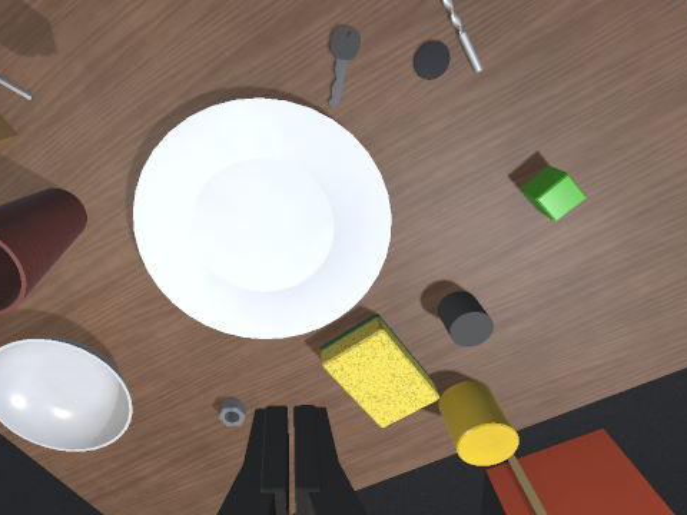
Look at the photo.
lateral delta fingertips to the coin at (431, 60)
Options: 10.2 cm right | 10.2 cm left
10.2 cm right
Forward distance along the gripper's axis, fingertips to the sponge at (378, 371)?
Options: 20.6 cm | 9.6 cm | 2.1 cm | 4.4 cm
20.6 cm
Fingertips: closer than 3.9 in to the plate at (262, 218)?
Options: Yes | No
No
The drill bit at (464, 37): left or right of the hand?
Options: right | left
right
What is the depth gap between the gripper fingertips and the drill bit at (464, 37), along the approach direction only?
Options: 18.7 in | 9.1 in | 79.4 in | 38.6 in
9.1 in
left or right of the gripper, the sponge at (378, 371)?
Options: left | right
right
